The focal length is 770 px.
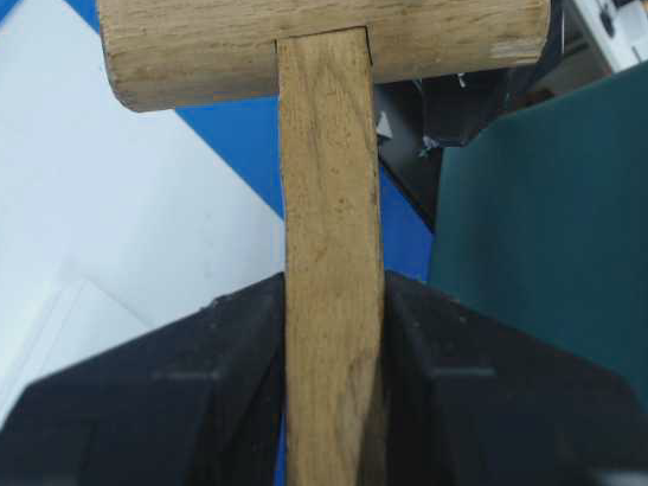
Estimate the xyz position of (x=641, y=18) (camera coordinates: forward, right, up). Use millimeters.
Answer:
(1978, 820, 580)

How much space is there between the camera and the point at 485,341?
9.0 cm

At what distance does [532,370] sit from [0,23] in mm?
375

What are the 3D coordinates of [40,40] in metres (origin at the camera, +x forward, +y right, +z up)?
(0.402, -0.146, 0.104)

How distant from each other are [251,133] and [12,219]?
20.6 cm

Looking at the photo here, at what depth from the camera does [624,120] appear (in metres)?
0.484

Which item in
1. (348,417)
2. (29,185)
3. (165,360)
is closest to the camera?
(165,360)

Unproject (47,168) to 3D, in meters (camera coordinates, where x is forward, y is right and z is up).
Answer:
(0.375, -0.133, 0.036)

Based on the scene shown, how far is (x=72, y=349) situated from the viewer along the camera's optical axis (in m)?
0.343

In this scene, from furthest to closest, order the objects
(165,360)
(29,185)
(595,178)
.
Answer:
(595,178)
(29,185)
(165,360)

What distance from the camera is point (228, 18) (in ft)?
0.483

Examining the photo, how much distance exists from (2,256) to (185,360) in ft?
0.922

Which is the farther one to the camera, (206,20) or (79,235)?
(79,235)

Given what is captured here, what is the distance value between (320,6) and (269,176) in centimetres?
37.7

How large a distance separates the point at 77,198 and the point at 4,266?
59mm

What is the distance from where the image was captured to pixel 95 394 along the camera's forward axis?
0.077 m

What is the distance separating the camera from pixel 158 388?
7.7 centimetres

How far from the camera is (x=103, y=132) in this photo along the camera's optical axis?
1.354 ft

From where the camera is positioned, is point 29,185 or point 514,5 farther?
point 29,185

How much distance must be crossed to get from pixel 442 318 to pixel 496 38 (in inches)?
2.60

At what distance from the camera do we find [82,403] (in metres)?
0.075

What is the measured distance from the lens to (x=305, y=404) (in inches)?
4.80

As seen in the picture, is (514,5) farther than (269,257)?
No
